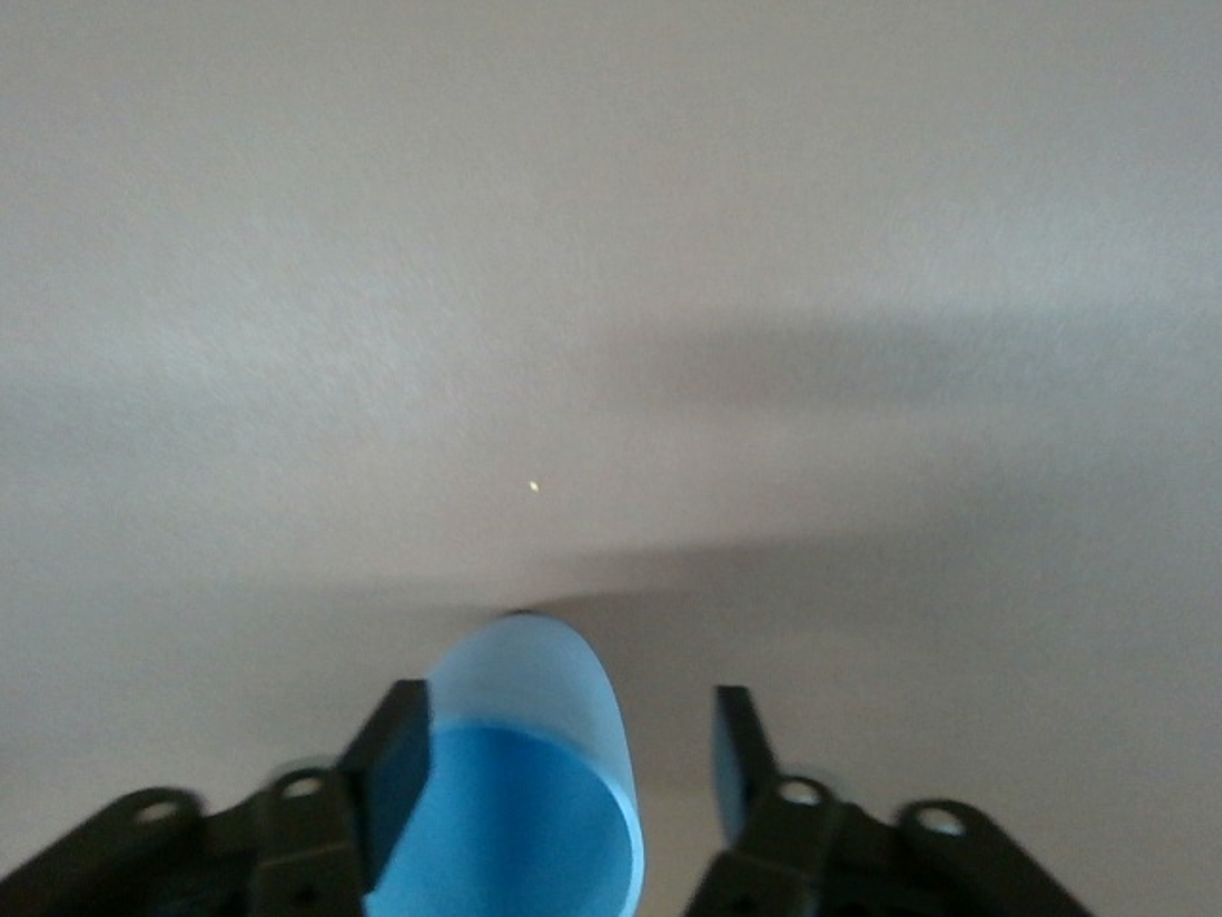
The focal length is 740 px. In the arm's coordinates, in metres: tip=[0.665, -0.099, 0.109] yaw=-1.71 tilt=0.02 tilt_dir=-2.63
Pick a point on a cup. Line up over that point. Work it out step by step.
Cup: at (566, 726)
Going straight down, the gripper lands at: (586, 604)
Error right in the image ~ -0.002 m
Error up in the image ~ -0.007 m
Image right, in the arm's axes = (cos(yaw), sin(yaw)) = (cos(-1.71), sin(-1.71)) = (-0.139, -0.990)
Image up, in the arm's axes = (-sin(yaw), cos(yaw)) = (0.990, -0.139)
Move = error right * image right + error up * image up = -0.002 * (-0.139, -0.990) + (-0.007) * (0.990, -0.139) = (-0.007, 0.003) m
New position = tip + move = (0.665, -0.099) + (-0.007, 0.003) = (0.658, -0.096) m
Distance to move = sqrt((-0.007)**2 + 0.003**2) = 0.008 m
Lined up to begin with (within 0.02 m)? 0.008 < 0.02, so yes
